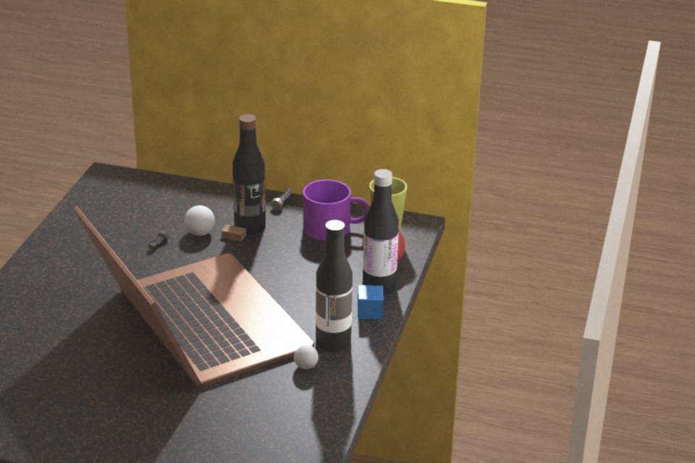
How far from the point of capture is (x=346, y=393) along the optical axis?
2238 millimetres

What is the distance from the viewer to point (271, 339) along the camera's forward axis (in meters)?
2.334

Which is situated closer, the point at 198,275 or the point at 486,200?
the point at 198,275

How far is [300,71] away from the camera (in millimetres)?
2881

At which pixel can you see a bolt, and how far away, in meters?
[161, 238], 2.589 meters

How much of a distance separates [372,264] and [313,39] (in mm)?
607

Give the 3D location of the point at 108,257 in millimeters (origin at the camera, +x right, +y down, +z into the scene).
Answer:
(-392, 43, 2290)

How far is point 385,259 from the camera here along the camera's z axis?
243.0cm

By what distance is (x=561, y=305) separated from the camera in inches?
154.57

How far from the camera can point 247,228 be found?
2624 millimetres

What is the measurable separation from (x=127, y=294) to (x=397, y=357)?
94.6cm

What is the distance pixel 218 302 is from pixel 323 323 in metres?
0.222

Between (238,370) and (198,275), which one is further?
(198,275)

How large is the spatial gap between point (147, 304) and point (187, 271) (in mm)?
353

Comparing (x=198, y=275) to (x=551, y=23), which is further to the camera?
(x=551, y=23)

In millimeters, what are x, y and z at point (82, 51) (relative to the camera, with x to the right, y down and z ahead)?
(-997, -678, 5267)

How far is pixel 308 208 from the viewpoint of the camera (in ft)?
8.525

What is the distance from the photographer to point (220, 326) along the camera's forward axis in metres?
2.361
